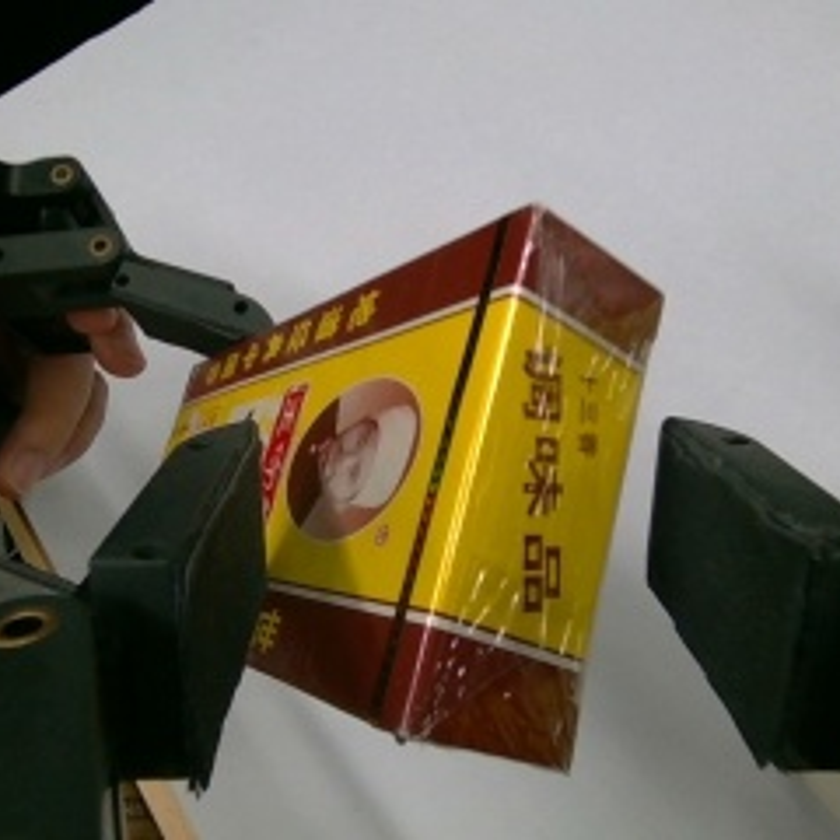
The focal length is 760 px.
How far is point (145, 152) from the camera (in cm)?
43.4
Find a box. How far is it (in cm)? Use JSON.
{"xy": [439, 393], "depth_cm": 10.0}
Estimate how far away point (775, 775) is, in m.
0.226
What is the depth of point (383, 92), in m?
0.414
